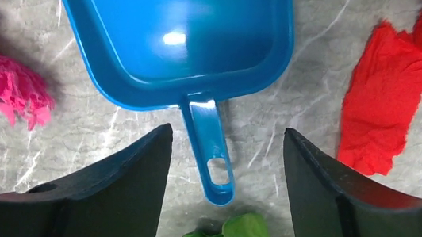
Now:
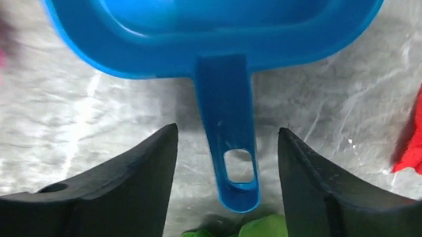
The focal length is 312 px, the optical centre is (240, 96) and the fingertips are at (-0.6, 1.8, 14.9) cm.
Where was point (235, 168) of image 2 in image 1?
[216, 173]
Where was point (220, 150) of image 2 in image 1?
[204, 160]
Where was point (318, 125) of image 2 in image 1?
[275, 139]
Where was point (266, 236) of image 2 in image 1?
[245, 227]
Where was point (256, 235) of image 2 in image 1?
[236, 226]
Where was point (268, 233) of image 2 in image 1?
[246, 225]
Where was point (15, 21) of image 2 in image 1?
[62, 78]
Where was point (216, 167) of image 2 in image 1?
[201, 173]
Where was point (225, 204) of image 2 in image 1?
[210, 201]
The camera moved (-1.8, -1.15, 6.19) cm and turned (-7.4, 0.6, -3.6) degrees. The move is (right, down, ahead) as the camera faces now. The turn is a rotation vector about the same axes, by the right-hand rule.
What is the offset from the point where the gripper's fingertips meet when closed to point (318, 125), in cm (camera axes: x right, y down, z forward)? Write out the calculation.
Match in image 1: (275, 139)
Lens distortion: small
Without the rotation = (275, 139) rotated by (7.4, -0.6, 3.6) degrees = (270, 100)
Disparity in x = 270 - 318 = -48 px
Pixels from centre = 270 - 240 = 30 px
Depth = (focal length * move right - pixels from centre * move ahead) / disparity = (312 * (-1.8) - 30 * 6.19) / (-48) = (-561.6 - 185.7) / (-48) = -747.3 / (-48) = 15.6 cm
Right of the camera = (x - centre x) * depth / focal length = (318 - 240) * 15.6 / 312 = 3.9 cm
Down from the camera = (y - centre y) * depth / focal length = (125 - 96) * 15.6 / 312 = 1.4 cm
From the fingertips = (right, down, depth) - fingertips = (3.9, 1.4, 15.6) - (-0.6, 1.8, 14.9) = (4.5, -0.4, 0.7) cm
If I closed now, would that point be between the fingertips? maybe
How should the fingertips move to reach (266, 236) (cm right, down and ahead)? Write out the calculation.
Match in image 1: (245, 227)
Lens distortion: small
Without the rotation = (245, 227) rotated by (7.4, -0.6, 3.6) degrees = (235, 182)
Disparity in y = 182 - 236 = -54 px
Pixels from centre = 182 - 96 = 86 px
Depth = (focal length * move down - pixels from centre * move ahead) / disparity = (312 * (-1.15) - 86 * 6.19) / (-54) = (-358.8 - 532.34) / (-54) = -891.14 / (-54) = 16.5 cm
Right of the camera = (x - centre x) * depth / focal length = (266 - 240) * 16.5 / 312 = 1.4 cm
Down from the camera = (y - centre y) * depth / focal length = (236 - 96) * 16.5 / 312 = 7.4 cm
From the fingertips = (right, down, depth) - fingertips = (1.4, 7.4, 16.5) - (-0.6, 1.8, 14.9) = (2.0, 5.6, 1.6) cm
If I closed now, would that point be between the fingertips? no
